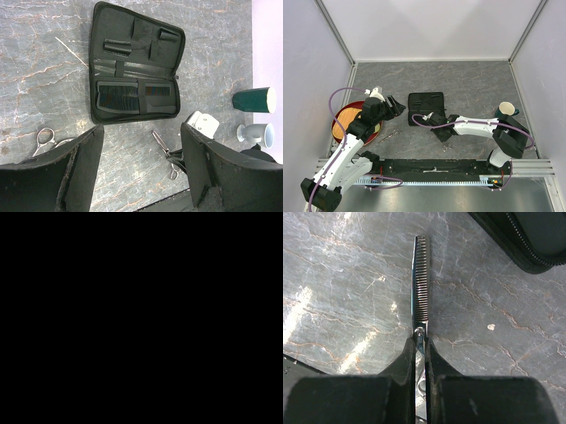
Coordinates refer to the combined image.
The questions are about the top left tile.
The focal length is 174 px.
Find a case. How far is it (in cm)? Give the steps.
Pixel: (133, 39)
Endpoints: (131, 121), (140, 14)
Size in pixels = sqrt((140 - 131)^2 + (121 - 14)^2) = 107 px
Physical size: about 20.8 cm
Distance = focal length * physical size / size in pixels = 174 * 20.8 / 107 = 33.8 cm
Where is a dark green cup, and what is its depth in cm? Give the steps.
Pixel: (253, 99)
Endpoints: (254, 89), (254, 112)
Size in pixels = 112 - 89 = 23 px
Physical size: about 7.7 cm
Distance = focal length * physical size / size in pixels = 174 * 7.7 / 23 = 58.3 cm
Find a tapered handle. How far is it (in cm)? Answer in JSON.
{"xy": [161, 108], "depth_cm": 39.8}
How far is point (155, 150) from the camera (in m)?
0.400
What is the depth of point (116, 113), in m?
0.327
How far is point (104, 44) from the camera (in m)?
0.306
